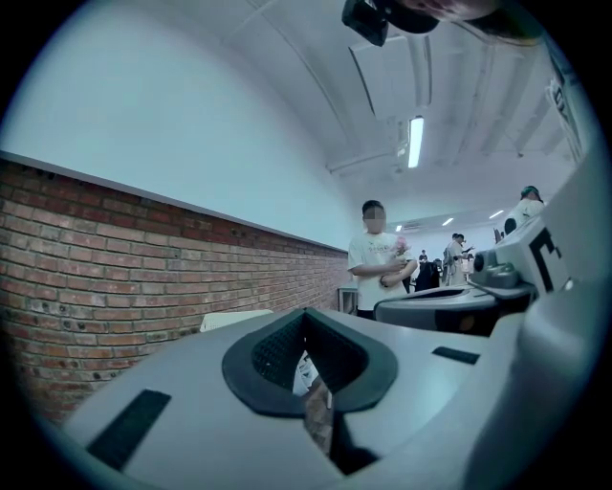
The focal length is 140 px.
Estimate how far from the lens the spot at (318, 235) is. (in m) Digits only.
1.647
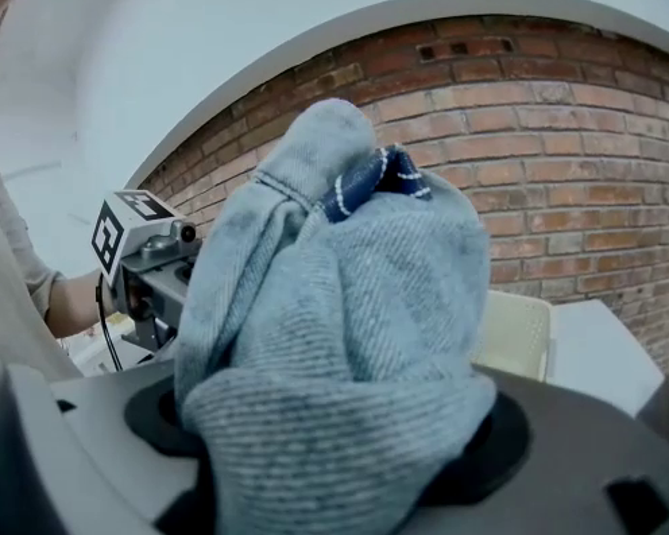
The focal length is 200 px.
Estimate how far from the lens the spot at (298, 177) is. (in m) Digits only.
0.092
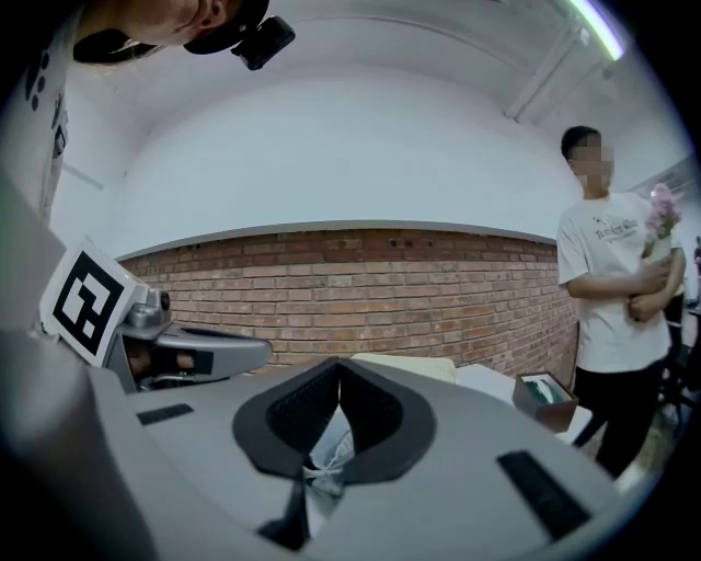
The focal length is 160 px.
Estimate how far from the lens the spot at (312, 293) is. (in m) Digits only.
0.724
